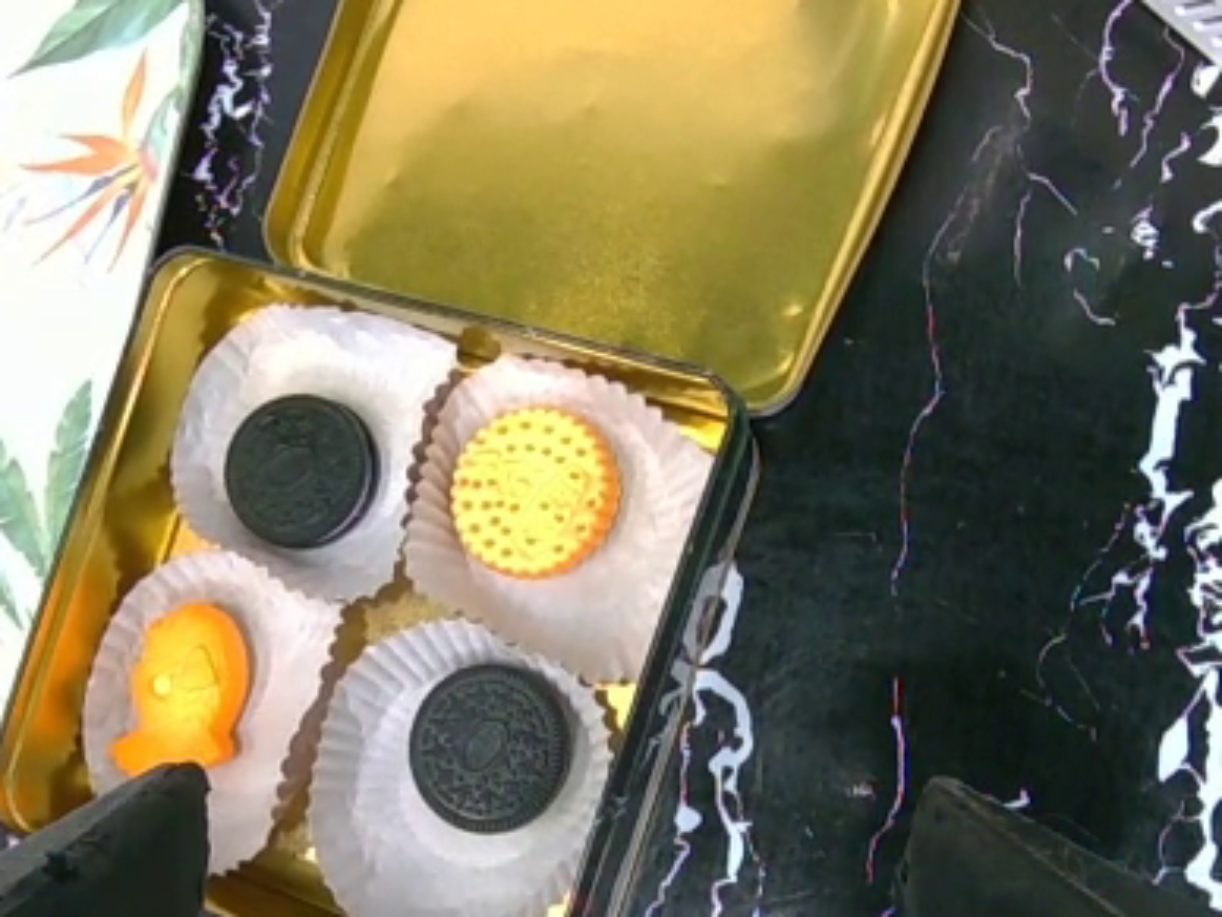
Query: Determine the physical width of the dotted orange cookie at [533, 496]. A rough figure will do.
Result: 2 inches
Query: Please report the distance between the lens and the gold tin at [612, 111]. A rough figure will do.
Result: 14 inches
